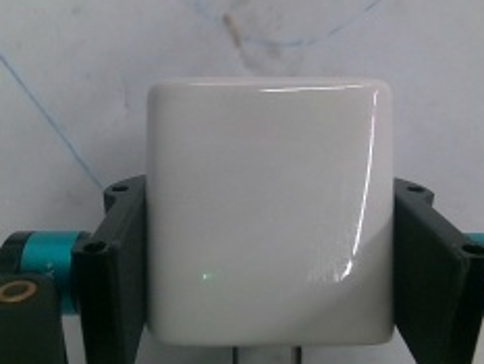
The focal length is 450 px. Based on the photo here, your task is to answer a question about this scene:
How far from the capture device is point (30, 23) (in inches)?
5.14

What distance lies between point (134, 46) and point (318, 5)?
0.054 meters

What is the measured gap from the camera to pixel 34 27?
0.130 m

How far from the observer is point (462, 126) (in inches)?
5.06

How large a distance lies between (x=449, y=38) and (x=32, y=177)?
124 mm

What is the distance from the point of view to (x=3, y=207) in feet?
0.407

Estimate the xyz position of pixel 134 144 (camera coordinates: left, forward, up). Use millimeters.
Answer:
(31, 127, 10)

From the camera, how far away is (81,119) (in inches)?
5.02

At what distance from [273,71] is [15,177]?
0.079 metres

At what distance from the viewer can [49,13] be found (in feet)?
0.430

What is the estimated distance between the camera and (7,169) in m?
0.125

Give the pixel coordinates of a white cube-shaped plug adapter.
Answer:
(267,211)

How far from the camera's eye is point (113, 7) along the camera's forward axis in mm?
131

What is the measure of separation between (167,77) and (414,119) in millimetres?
70

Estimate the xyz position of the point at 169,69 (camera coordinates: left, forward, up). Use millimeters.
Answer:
(21, 129, 32)
